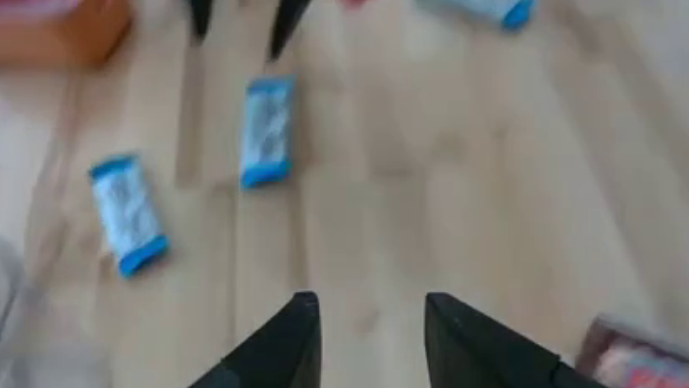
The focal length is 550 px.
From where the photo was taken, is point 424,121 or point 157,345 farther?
point 424,121

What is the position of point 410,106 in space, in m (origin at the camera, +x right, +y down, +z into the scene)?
(0.046, -0.060, 0.385)

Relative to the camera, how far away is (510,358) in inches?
2.97

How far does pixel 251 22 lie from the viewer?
1.513ft

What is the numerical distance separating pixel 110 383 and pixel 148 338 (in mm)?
31

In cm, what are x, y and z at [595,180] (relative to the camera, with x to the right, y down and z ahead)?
(15.1, -0.8, 33.3)

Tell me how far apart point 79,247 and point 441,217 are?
0.23 metres

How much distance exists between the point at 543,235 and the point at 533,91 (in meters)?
0.12

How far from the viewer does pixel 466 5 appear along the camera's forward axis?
0.43 m

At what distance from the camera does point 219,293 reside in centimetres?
31.4

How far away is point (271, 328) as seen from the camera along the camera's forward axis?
0.09 meters

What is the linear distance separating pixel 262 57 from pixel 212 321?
221 millimetres

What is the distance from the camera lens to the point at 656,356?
24.5 cm

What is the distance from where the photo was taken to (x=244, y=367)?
0.233 feet

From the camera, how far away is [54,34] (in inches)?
16.22

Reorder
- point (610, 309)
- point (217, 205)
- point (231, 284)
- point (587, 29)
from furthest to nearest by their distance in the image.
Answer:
point (587, 29), point (217, 205), point (231, 284), point (610, 309)

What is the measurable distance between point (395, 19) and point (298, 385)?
41.0 cm

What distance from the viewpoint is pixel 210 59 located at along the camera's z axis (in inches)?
17.25

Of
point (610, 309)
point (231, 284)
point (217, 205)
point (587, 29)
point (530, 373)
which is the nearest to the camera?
point (530, 373)

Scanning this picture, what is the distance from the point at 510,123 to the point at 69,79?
1.139 ft

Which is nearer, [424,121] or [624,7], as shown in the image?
[424,121]

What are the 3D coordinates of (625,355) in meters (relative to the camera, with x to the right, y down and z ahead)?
(0.129, 0.074, 0.250)

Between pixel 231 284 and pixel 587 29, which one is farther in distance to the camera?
pixel 587 29
